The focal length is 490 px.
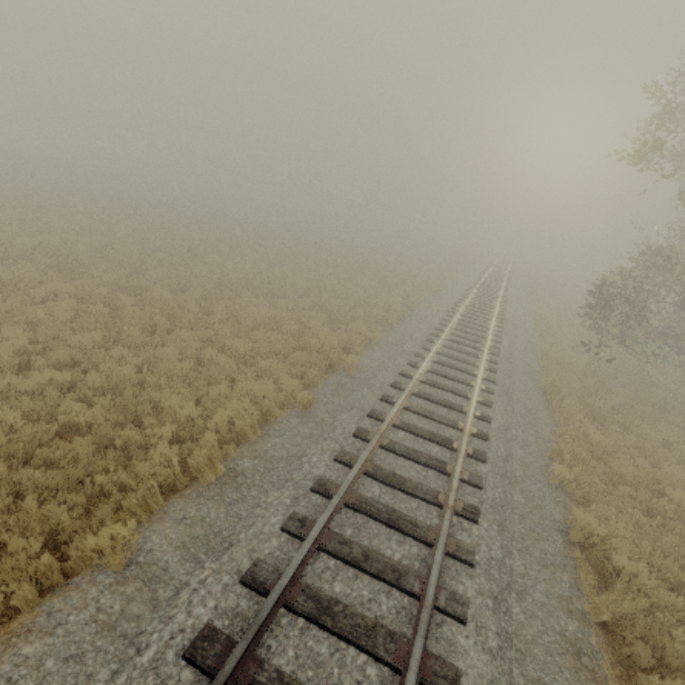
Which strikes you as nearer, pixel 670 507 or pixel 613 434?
pixel 670 507

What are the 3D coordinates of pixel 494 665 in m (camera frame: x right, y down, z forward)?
(1.65, 3.52, 6.05)

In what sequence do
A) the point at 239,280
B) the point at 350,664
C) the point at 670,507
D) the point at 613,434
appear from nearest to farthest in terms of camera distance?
the point at 350,664, the point at 670,507, the point at 613,434, the point at 239,280

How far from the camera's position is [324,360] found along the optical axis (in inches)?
539

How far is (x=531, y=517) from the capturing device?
9269 millimetres

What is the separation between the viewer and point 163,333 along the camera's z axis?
13.6 metres

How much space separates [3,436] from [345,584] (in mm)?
5554

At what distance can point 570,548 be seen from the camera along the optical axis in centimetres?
889

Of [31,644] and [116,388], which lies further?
[116,388]

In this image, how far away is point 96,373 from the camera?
382 inches

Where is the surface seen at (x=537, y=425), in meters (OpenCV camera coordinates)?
(4.98, 2.05, 13.49)

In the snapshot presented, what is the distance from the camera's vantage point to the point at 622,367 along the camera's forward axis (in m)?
22.2

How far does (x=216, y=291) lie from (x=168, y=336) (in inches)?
210

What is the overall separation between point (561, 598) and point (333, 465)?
12.1 ft

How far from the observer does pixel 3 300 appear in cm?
1302

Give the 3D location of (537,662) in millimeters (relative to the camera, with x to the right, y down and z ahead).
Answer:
(2232, 3661, 6392)

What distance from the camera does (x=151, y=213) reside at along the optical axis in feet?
108

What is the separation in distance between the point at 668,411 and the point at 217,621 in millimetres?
18301

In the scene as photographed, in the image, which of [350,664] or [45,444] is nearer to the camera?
[350,664]

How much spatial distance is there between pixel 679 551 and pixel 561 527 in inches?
89.5

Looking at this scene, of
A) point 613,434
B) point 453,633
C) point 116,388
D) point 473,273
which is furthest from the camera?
point 473,273

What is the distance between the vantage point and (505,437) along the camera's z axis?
471 inches
